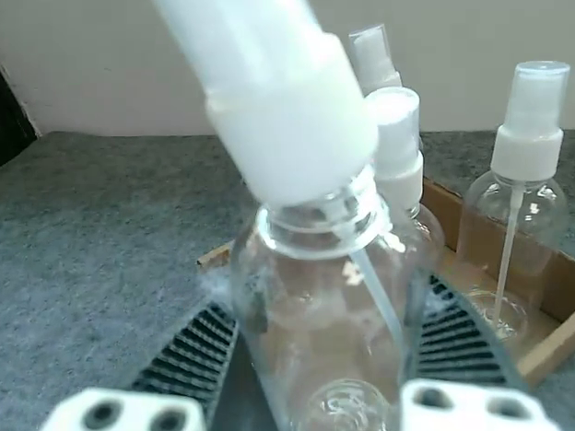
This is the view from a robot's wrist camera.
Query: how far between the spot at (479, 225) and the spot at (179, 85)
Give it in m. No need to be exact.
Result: 0.34 meters
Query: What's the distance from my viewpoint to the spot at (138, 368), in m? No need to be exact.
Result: 0.09 meters
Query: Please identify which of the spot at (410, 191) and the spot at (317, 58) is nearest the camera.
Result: the spot at (317, 58)
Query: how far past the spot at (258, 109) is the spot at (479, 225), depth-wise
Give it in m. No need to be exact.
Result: 0.12 meters
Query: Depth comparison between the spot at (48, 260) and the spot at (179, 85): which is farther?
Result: the spot at (179, 85)
